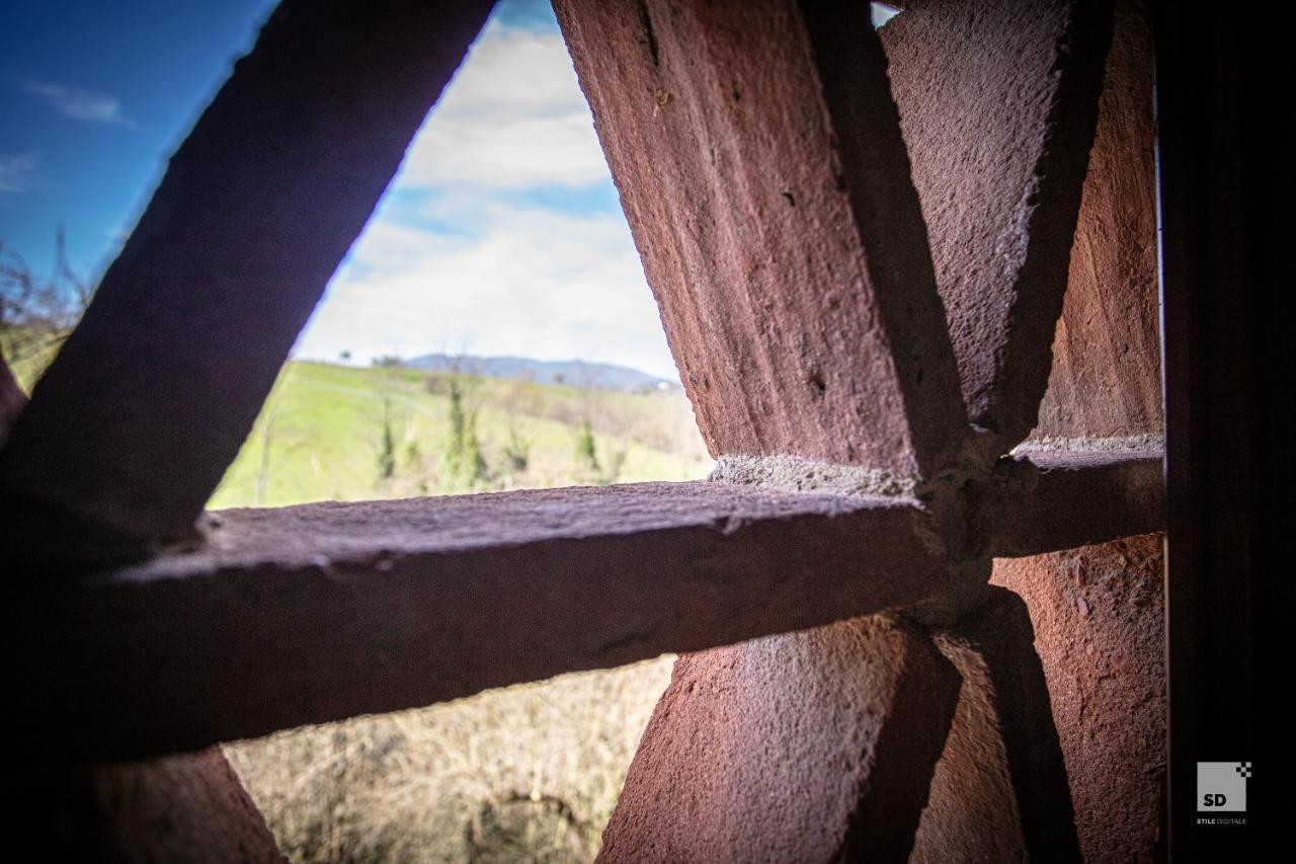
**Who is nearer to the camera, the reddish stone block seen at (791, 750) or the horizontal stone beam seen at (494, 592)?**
the horizontal stone beam

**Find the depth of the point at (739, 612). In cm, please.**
27.9 centimeters

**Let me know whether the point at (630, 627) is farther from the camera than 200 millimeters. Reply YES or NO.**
YES

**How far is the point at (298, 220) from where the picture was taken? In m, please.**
0.236 meters

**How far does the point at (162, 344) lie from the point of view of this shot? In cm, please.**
22.7 centimeters

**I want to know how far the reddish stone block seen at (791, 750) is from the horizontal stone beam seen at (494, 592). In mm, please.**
158 millimeters

